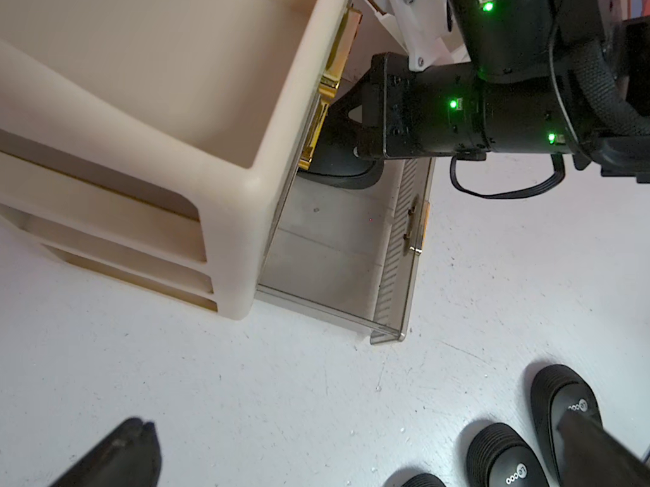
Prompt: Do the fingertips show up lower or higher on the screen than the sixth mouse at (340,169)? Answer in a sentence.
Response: In the photo, the fingertips appear lower than the sixth mouse at (340,169).

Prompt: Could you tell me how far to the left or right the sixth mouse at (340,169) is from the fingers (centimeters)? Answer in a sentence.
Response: Lining my fingers up with the sixth mouse at (340,169) takes a sideways move of 1.0 centimeters left.

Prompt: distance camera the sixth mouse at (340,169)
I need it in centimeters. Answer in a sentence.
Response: The sixth mouse at (340,169) is at a depth of 37.0 centimeters.

